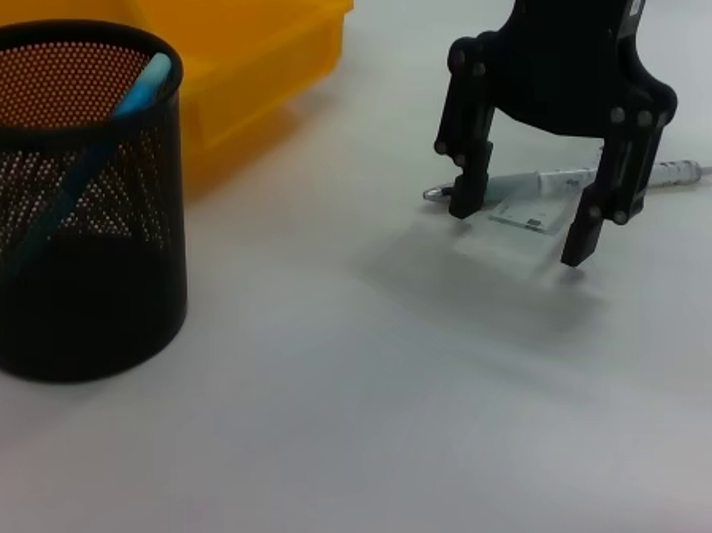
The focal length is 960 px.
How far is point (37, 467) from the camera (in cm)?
31.0
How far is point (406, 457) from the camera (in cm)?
32.1
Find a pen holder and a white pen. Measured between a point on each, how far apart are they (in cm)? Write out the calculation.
Pen holder: at (73, 303), depth ≈ 32.8 cm
White pen: at (682, 172), depth ≈ 47.4 cm
Gap across the image ≈ 26.0 cm
Depth gap = 47.4 - 32.8 = 14.6 cm
Straight-line distance = √(gap across the image² + depth gap²) = √(26.0² + 14.6²) = 29.8 cm
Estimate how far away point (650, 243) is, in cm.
43.3
